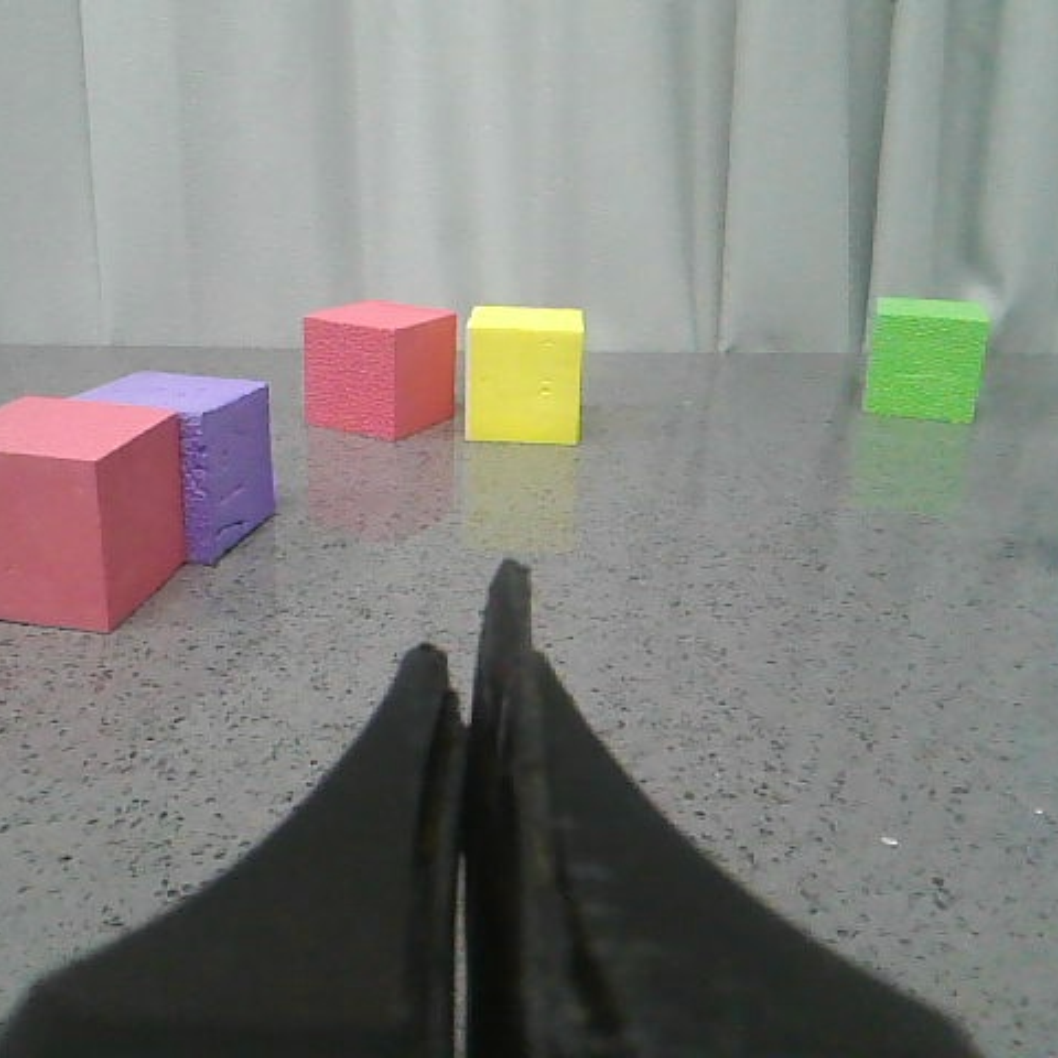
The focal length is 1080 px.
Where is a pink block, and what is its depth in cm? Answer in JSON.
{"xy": [56, 494], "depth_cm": 34.4}
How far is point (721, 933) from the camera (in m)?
0.06
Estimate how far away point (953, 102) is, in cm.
76.5
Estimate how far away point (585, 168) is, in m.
0.75
